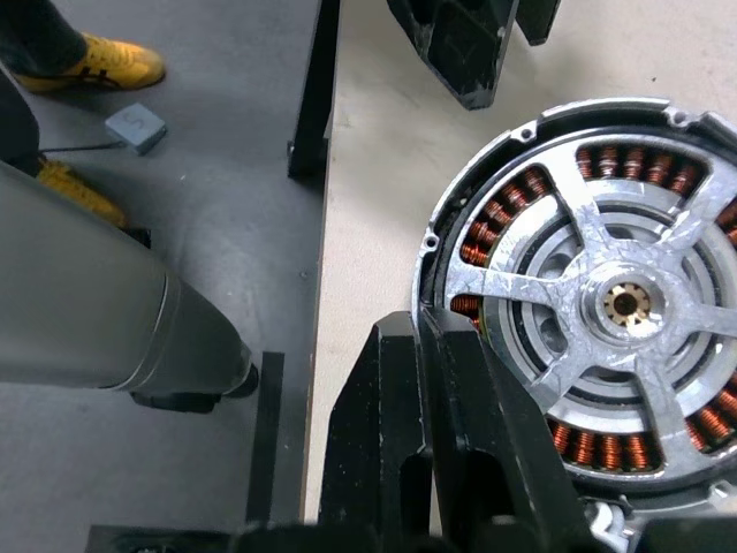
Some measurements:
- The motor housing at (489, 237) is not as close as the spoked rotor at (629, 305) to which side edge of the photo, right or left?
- Right
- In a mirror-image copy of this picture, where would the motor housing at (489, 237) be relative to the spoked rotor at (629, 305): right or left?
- Right
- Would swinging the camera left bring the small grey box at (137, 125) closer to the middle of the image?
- Yes
